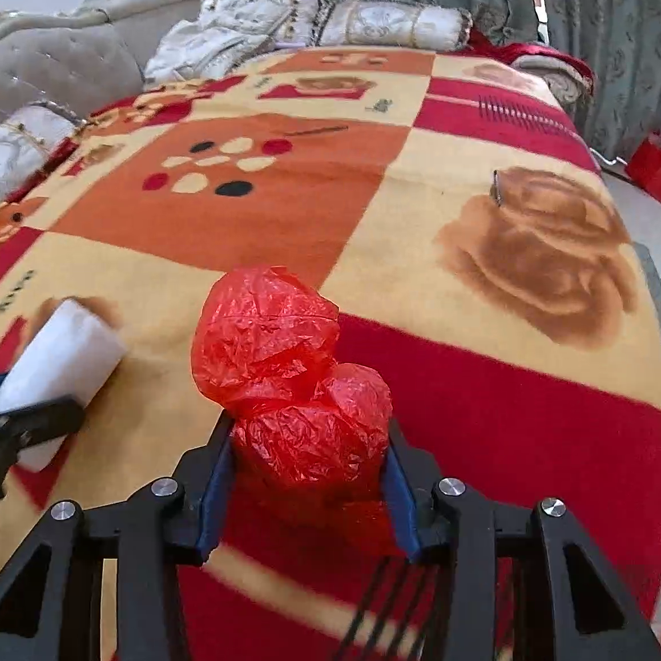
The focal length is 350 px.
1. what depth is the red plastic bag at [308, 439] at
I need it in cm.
about 9.5 centimeters
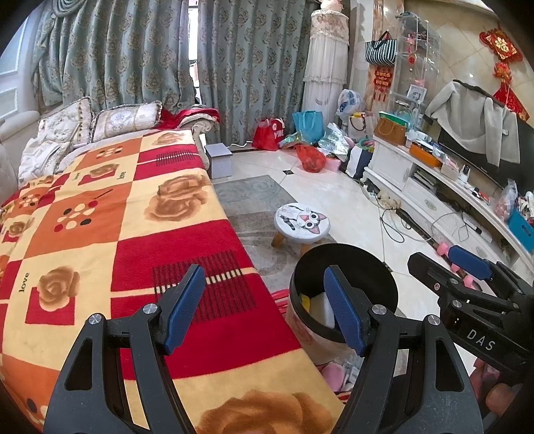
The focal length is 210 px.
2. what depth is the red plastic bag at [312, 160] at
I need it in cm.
about 177.3 centimeters
